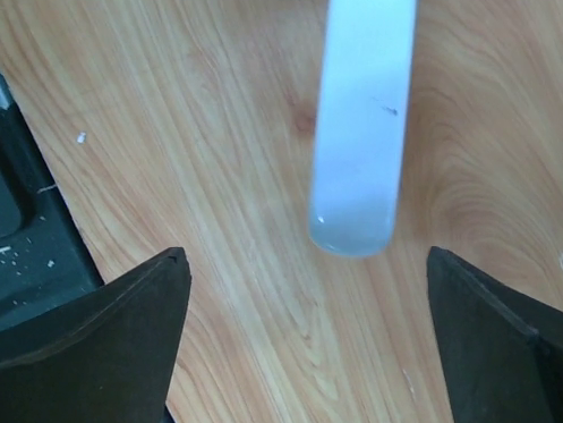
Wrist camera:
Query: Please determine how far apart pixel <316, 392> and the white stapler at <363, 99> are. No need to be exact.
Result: The real-world distance between pixel <316, 392> and the white stapler at <363, 99> is approximately 0.15 m.
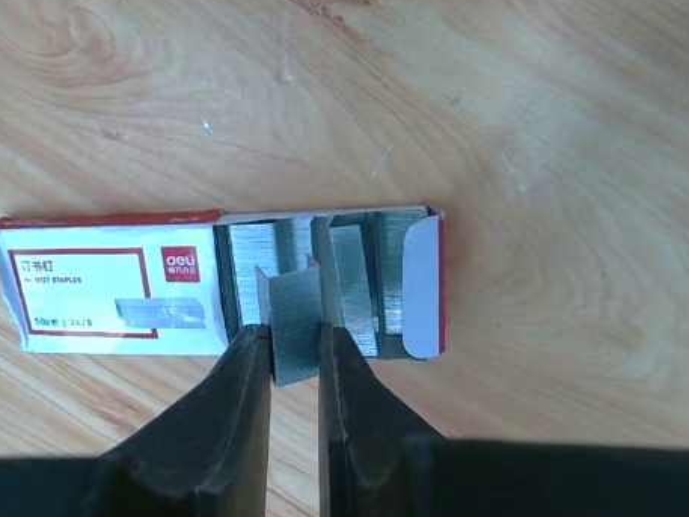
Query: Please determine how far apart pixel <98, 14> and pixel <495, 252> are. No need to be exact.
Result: The real-world distance between pixel <98, 14> and pixel <495, 252> is approximately 0.12 m.
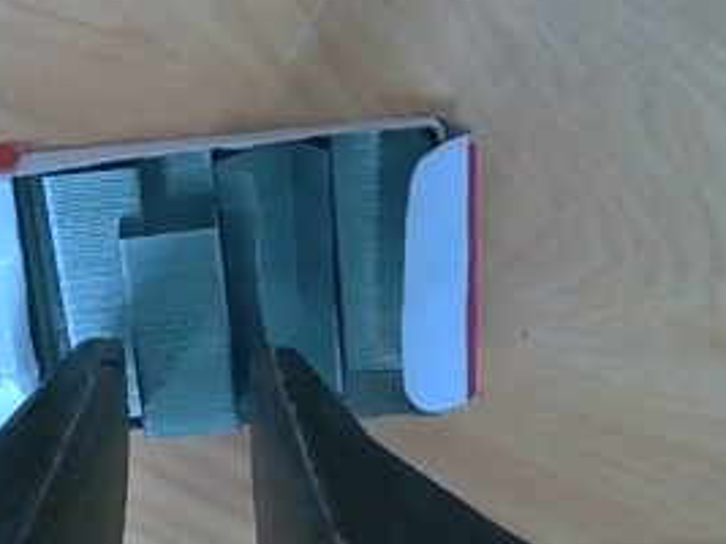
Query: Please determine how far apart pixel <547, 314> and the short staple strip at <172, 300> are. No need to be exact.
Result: The real-world distance between pixel <547, 314> and the short staple strip at <172, 300> is approximately 0.05 m.
